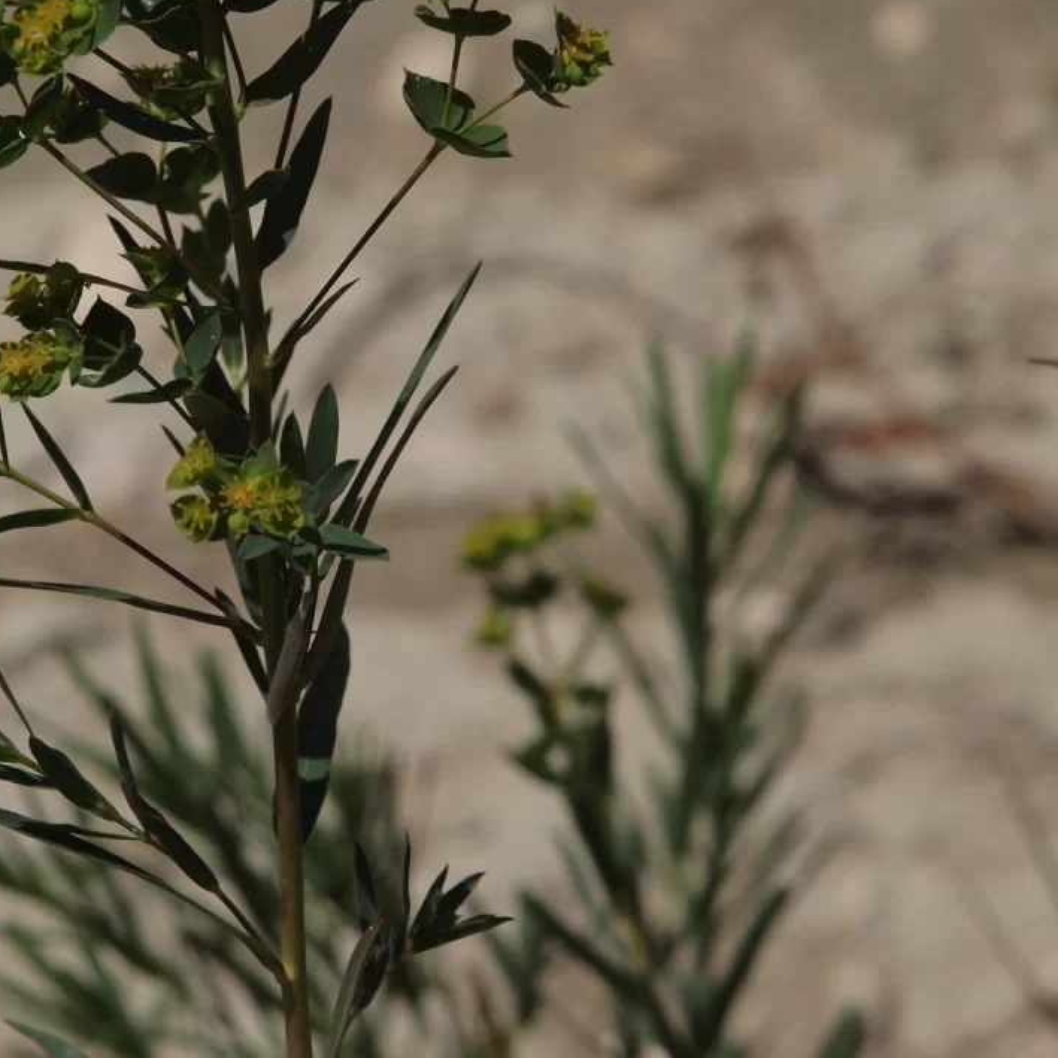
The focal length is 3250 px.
<question>Measure the yellow green flower cluster at column 233, row 494 for me, longest side.</question>
<answer>1.8cm</answer>
